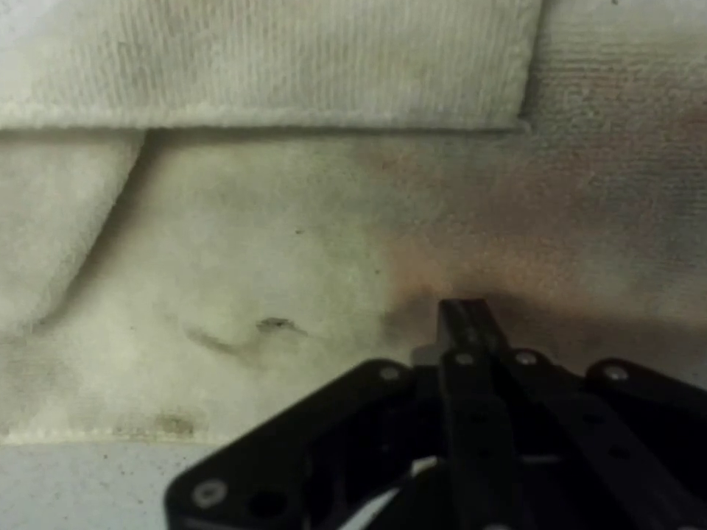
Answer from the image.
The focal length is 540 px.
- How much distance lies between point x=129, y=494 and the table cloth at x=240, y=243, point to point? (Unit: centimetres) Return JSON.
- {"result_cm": 14}
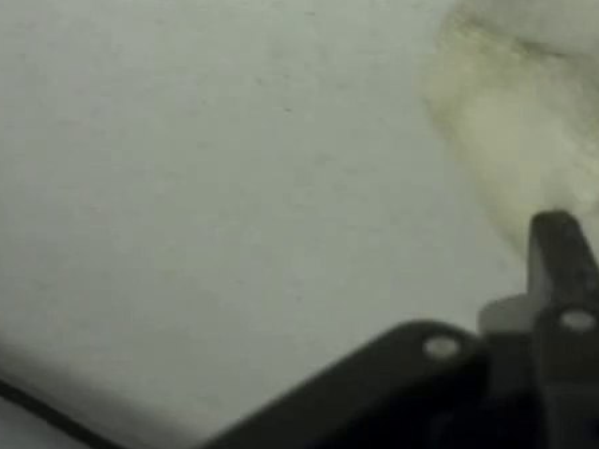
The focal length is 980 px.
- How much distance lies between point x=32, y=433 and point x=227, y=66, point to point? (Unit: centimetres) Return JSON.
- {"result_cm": 32}
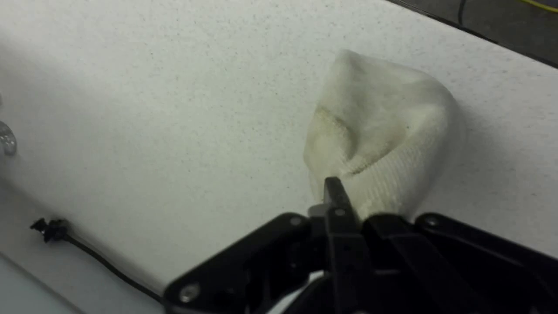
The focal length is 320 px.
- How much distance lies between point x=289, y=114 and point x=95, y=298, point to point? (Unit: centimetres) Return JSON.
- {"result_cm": 49}
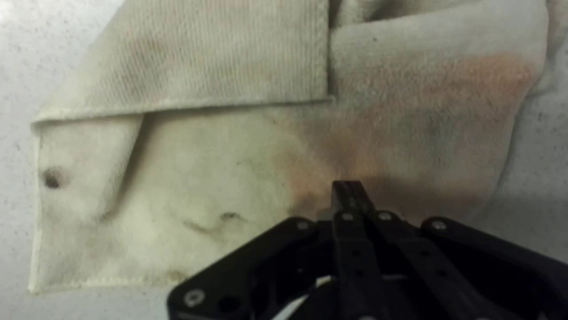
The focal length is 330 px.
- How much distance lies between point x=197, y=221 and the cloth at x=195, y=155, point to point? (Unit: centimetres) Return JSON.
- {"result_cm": 5}
